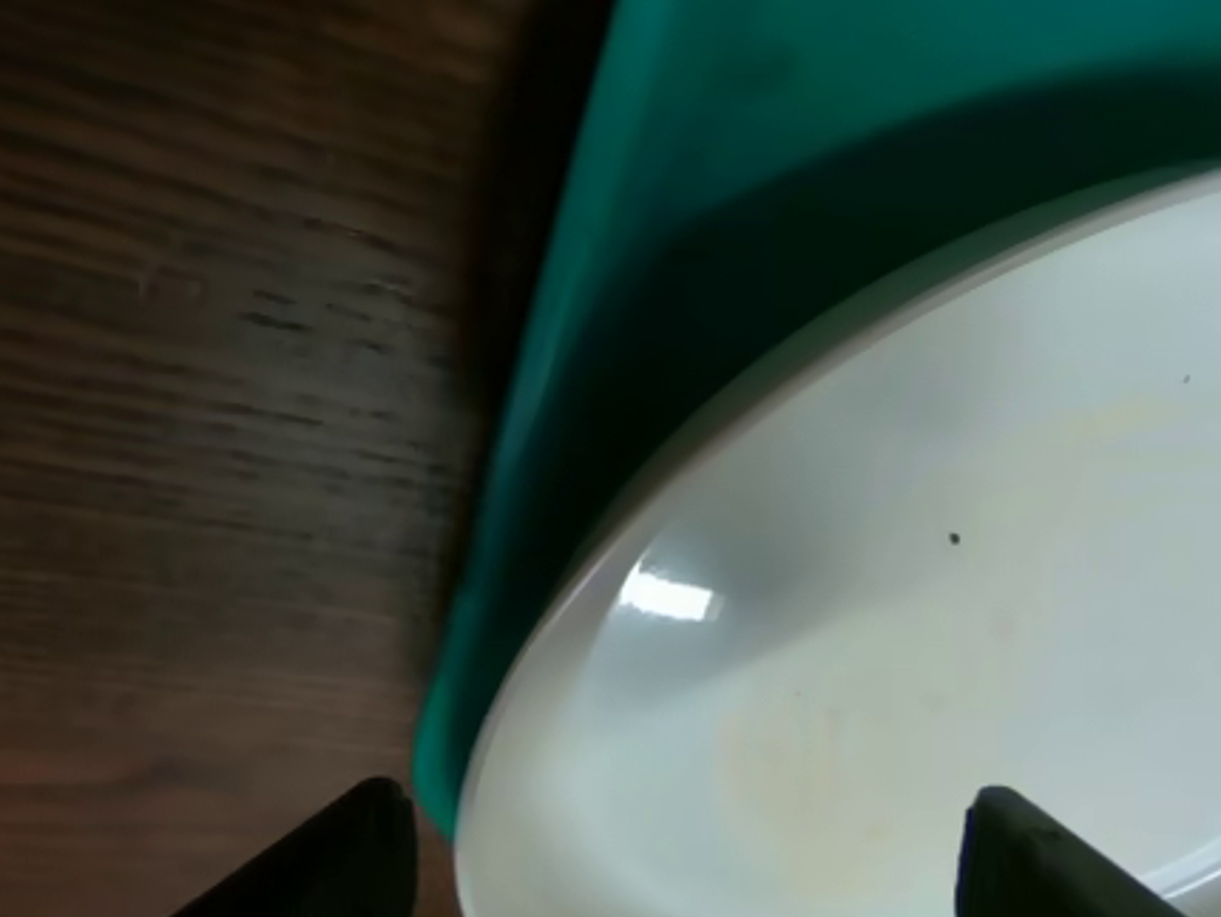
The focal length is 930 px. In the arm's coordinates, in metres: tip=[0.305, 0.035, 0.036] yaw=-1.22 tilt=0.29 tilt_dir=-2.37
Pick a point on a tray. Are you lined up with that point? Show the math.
Tray: at (626, 245)
Going straight down, the gripper lands at: (647, 540)
Error right in the picture: about -0.002 m
Error up in the picture: about 0.044 m
Picture right, in the arm's axes = (cos(yaw), sin(yaw)) = (cos(-1.22), sin(-1.22)) = (0.344, -0.939)
Picture up, in the arm's axes = (-sin(yaw), cos(yaw)) = (0.939, 0.344)
Move = error right * picture right + error up * picture up = -0.002 * (0.344, -0.939) + 0.044 * (0.939, 0.344) = (0.041, 0.017) m
Target = tip + move = (0.305, 0.035) + (0.041, 0.017) = (0.346, 0.052) m
Length of the move = sqrt(0.041^2 + 0.017^2) = 0.044 m
Lined up (within 0.02 m)? 0.044 >= 0.02, so no
